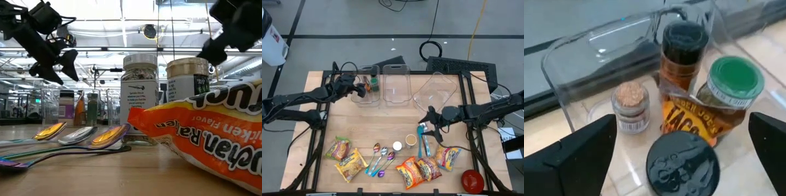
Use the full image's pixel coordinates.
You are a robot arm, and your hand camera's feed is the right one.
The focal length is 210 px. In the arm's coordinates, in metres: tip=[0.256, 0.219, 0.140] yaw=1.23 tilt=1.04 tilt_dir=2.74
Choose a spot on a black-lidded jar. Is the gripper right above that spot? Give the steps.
Black-lidded jar: at (684, 158)
Spot straight below the gripper: (674, 143)
Gap right in the picture ≈ 0.005 m
Gap up in the picture ≈ -0.009 m
Picture right, in the arm's axes = (cos(yaw), sin(yaw)) = (cos(1.23), sin(1.23)) = (0.334, 0.942)
Picture up, in the arm's axes = (-sin(yaw), cos(yaw)) = (-0.942, 0.334)
Move = gap right × picture right + gap up × picture up = 0.005 × (0.334, 0.942) + (-0.009) × (-0.942, 0.334) = (0.010, 0.002) m
Goal = tip + move = (0.256, 0.219) + (0.010, 0.002) = (0.266, 0.221) m
Length of the move = √(0.010² + 0.002²) = 0.010 m
Lined up (within 0.02 m)? 0.010 < 0.02, so yes
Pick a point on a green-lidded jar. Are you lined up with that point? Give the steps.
Green-lidded jar: at (733, 82)
Spot straight below the gripper: (674, 143)
Gap right in the picture ≈ 0.048 m
Gap up in the picture ≈ 0.052 m
Picture right, in the arm's axes = (cos(yaw), sin(yaw)) = (cos(1.23), sin(1.23)) = (0.334, 0.942)
Picture up, in the arm's axes = (-sin(yaw), cos(yaw)) = (-0.942, 0.334)
Move = gap right × picture right + gap up × picture up = 0.048 × (0.334, 0.942) + 0.052 × (-0.942, 0.334) = (-0.033, 0.063) m
Goal = tip + move = (0.256, 0.219) + (-0.033, 0.063) = (0.223, 0.282) m
Length of the move = √((-0.033)² + 0.063²) = 0.071 m
Lined up (within 0.02 m)? 0.071 ≥ 0.02, so no
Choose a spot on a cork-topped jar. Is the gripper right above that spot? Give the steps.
Cork-topped jar: at (630, 104)
Spot straight below the gripper: (674, 143)
Gap right in the picture ≈ -0.033 m
Gap up in the picture ≈ 0.065 m
Picture right, in the arm's axes = (cos(yaw), sin(yaw)) = (cos(1.23), sin(1.23)) = (0.334, 0.942)
Picture up, in the arm's axes = (-sin(yaw), cos(yaw)) = (-0.942, 0.334)
Move = gap right × picture right + gap up × picture up = -0.033 × (0.334, 0.942) + 0.065 × (-0.942, 0.334) = (-0.072, -0.009) m
Goal = tip + move = (0.256, 0.219) + (-0.072, -0.009) = (0.184, 0.210) m
Length of the move = √((-0.072)² + (-0.009)²) = 0.073 m
Lined up (within 0.02 m)? 0.073 ≥ 0.02, so no
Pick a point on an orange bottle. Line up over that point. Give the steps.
Orange bottle: at (684, 54)
Spot straight below the gripper: (674, 143)
Gap right in the picture ≈ 0.014 m
Gap up in the picture ≈ 0.093 m
Picture right, in the arm's axes = (cos(yaw), sin(yaw)) = (cos(1.23), sin(1.23)) = (0.334, 0.942)
Picture up, in the arm's axes = (-sin(yaw), cos(yaw)) = (-0.942, 0.334)
Move = gap right × picture right + gap up × picture up = 0.014 × (0.334, 0.942) + 0.093 × (-0.942, 0.334) = (-0.083, 0.044) m
Goal = tip + move = (0.256, 0.219) + (-0.083, 0.044) = (0.173, 0.263) m
Length of the move = √((-0.083)² + 0.044²) = 0.094 m
Lined up already (within 0.02 m)? 0.094 ≥ 0.02, so no
